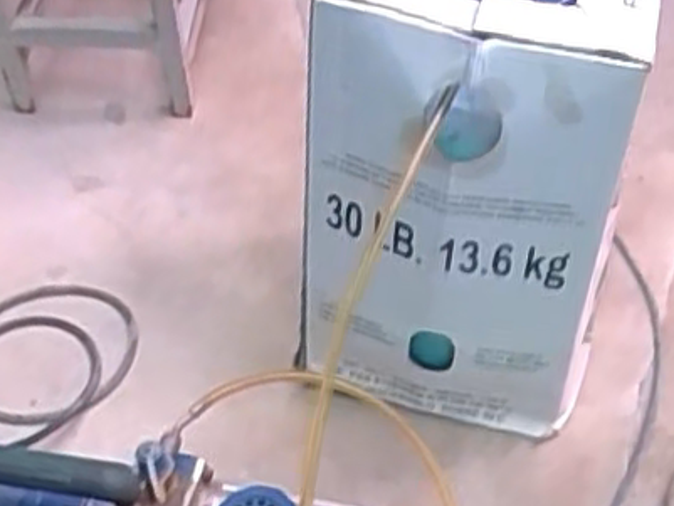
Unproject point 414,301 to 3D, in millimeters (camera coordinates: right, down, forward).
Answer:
(64, 40, 825)

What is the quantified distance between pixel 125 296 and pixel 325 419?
259mm

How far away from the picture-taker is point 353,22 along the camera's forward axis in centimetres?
68.8

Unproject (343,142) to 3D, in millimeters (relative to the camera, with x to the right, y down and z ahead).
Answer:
(5, -80, 736)

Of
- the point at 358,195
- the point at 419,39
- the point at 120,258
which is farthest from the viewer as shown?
the point at 120,258

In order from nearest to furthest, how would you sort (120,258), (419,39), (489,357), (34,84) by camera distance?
1. (419,39)
2. (489,357)
3. (120,258)
4. (34,84)

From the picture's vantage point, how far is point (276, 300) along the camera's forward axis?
1.023 meters

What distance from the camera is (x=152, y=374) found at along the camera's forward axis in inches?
38.96

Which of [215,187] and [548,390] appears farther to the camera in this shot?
[215,187]

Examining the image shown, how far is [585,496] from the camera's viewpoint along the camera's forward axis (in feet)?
2.861

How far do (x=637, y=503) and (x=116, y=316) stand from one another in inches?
20.97

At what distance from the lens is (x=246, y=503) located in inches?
25.50

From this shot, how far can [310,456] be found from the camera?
939 mm

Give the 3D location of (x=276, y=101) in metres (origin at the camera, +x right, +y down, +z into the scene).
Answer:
(-0.070, -0.177, 1.207)

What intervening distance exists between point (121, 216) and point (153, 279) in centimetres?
10.8

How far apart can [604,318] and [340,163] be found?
1.305 feet

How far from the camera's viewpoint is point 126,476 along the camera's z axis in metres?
0.662

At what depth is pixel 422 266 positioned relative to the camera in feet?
2.593

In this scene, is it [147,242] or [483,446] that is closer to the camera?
[483,446]

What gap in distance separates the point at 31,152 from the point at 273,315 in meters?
0.407

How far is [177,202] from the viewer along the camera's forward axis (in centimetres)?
118.0

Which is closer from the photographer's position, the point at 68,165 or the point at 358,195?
the point at 358,195
